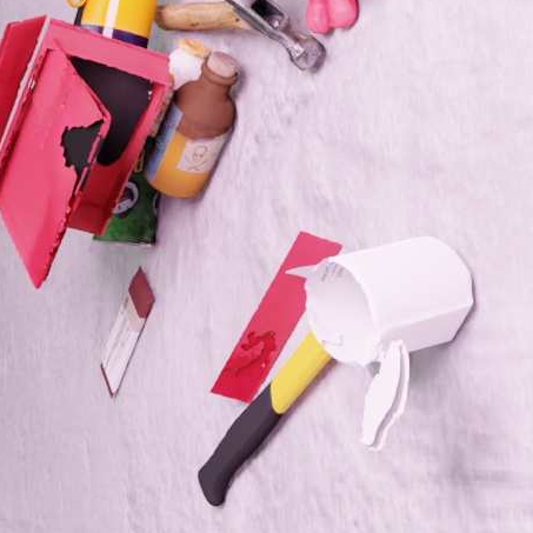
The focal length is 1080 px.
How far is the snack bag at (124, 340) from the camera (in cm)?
125.9
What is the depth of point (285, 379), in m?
0.925
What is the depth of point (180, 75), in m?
1.126
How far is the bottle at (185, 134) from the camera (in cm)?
109.7
